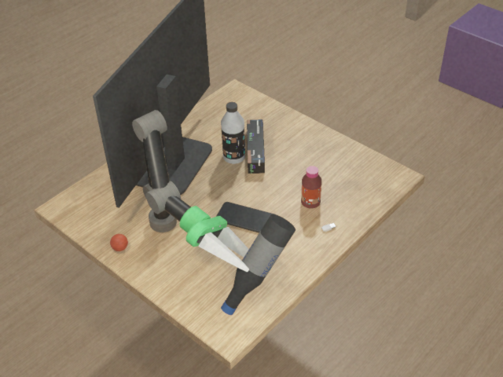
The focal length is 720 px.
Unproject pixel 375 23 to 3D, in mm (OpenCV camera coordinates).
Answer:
(644, -860, 3733)

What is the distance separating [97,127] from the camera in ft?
10.336

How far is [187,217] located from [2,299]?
1.253 metres

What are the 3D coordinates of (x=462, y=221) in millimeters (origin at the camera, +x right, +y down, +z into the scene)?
(794, 123, 2700)

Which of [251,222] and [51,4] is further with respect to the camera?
[51,4]

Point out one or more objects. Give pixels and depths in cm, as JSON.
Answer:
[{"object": "phone", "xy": [244, 216], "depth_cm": 180.5}]

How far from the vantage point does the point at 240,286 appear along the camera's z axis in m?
1.476

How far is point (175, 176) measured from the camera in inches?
75.41

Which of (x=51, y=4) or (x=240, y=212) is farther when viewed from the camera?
(x=51, y=4)

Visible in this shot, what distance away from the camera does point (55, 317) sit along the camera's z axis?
7.924 ft

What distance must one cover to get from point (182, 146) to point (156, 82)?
0.239 m

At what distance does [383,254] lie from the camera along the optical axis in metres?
2.590

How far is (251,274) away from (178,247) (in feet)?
1.122

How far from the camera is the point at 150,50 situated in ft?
5.509

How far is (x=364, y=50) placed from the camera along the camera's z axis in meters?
3.549

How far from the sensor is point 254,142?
77.34 inches

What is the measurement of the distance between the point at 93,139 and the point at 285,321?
1247mm

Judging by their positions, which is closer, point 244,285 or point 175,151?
point 244,285
